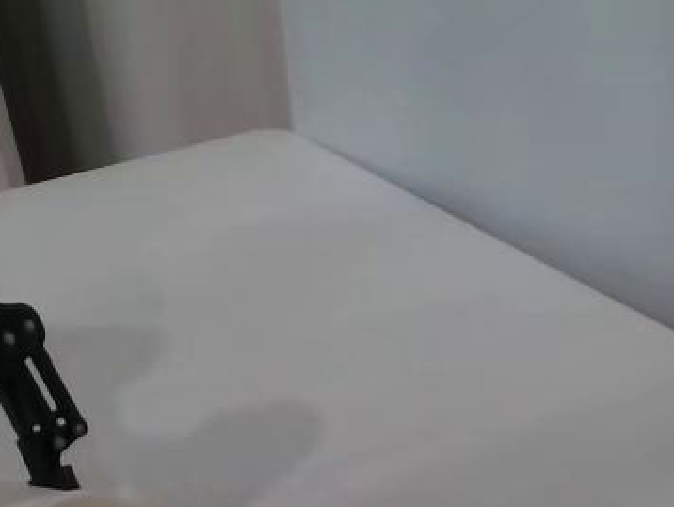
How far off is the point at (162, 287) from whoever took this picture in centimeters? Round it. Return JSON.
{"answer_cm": 68}
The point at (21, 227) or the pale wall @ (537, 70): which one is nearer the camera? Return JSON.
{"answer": "pale wall @ (537, 70)"}
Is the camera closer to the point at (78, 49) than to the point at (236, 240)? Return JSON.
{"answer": false}
